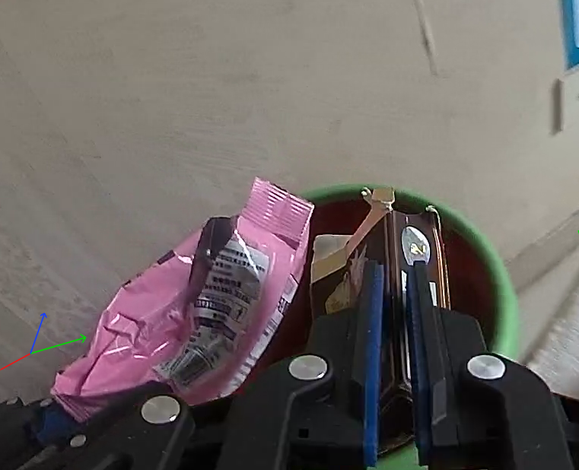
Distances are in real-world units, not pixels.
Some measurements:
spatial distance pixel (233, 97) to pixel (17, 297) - 31.6 centimetres
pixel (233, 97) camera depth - 38.8 centimetres
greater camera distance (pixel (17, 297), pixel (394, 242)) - pixel (17, 297)
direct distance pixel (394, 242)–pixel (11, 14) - 33.0 centimetres
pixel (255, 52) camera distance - 36.8 centimetres
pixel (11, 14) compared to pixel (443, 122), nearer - pixel (11, 14)
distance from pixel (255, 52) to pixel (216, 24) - 4.3 centimetres
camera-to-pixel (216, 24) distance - 34.3 centimetres
